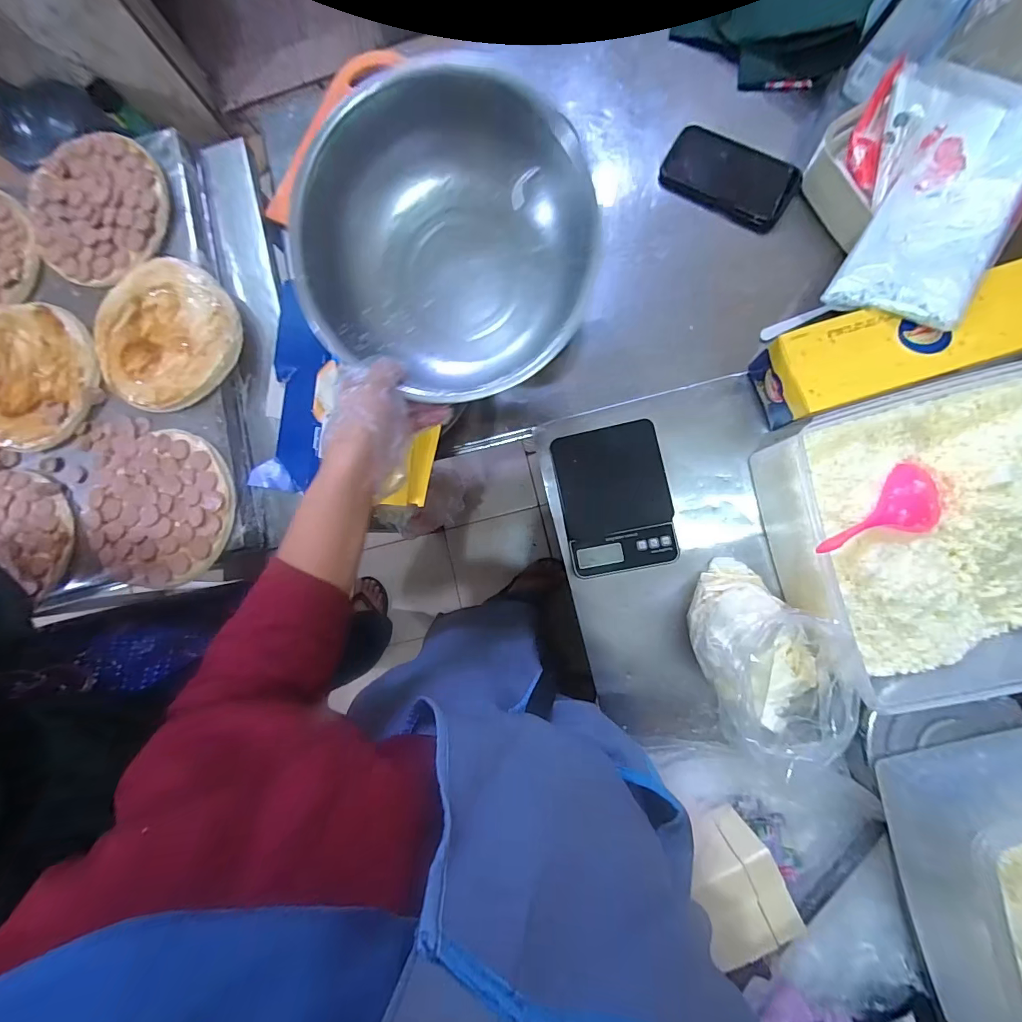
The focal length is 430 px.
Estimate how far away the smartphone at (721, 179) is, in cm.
58.4
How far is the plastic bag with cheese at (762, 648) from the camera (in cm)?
45.3
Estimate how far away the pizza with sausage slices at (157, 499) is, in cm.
54.9
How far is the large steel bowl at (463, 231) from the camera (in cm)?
40.0
